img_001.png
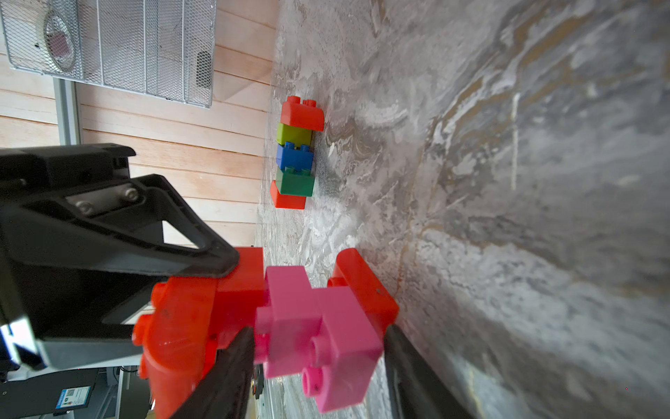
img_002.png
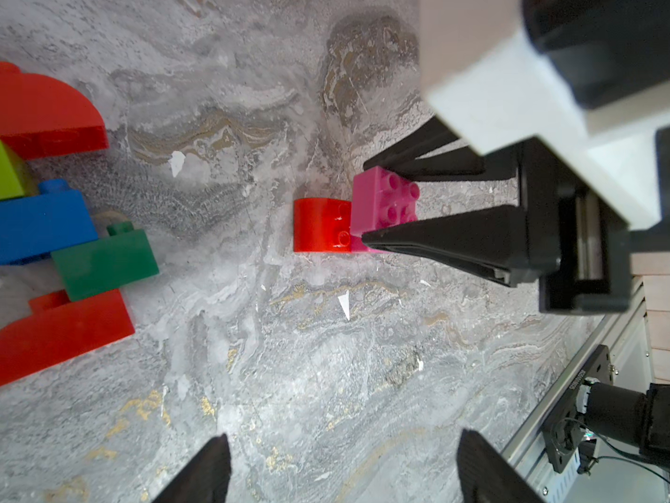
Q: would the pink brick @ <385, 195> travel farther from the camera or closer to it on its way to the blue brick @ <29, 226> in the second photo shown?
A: closer
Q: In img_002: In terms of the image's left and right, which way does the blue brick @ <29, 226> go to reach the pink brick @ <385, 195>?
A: right
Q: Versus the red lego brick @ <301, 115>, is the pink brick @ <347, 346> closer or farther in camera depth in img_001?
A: closer
